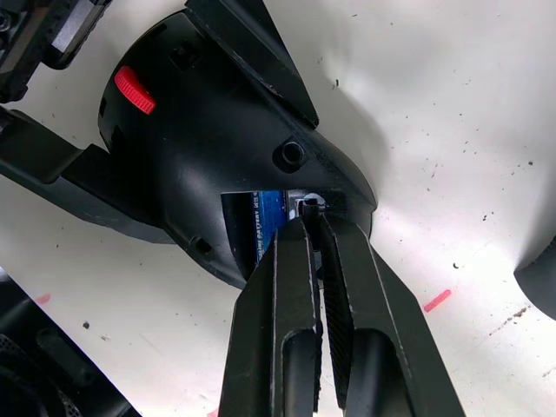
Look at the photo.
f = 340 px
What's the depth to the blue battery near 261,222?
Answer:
About 4 in
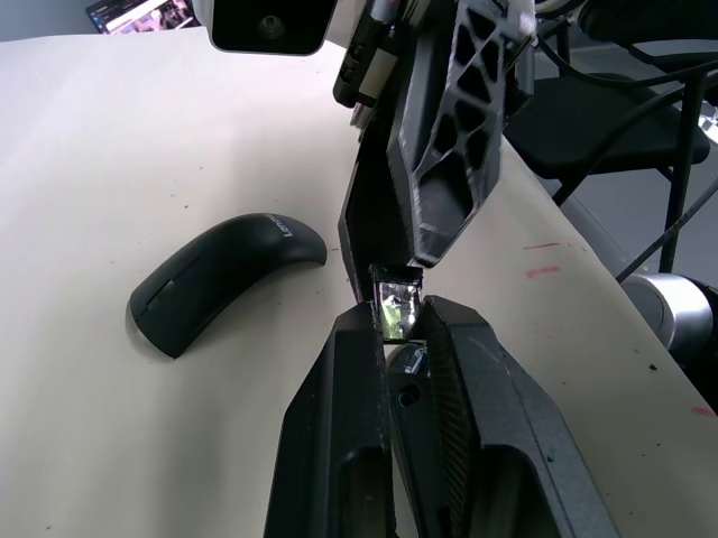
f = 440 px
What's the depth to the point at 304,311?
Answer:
About 9 in
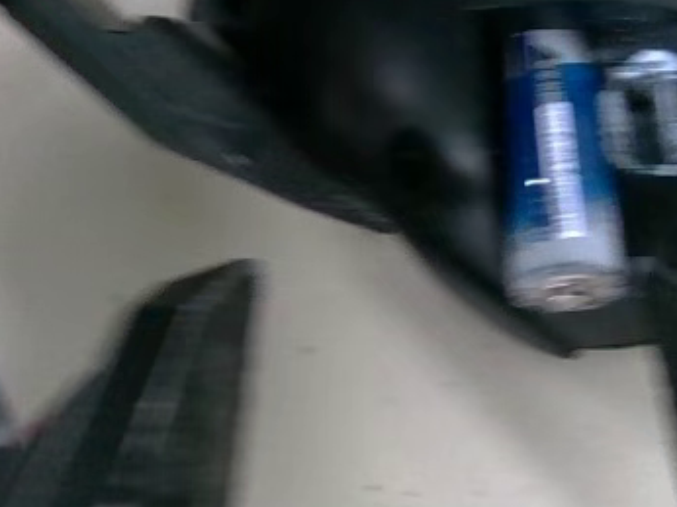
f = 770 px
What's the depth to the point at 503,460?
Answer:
About 5 in
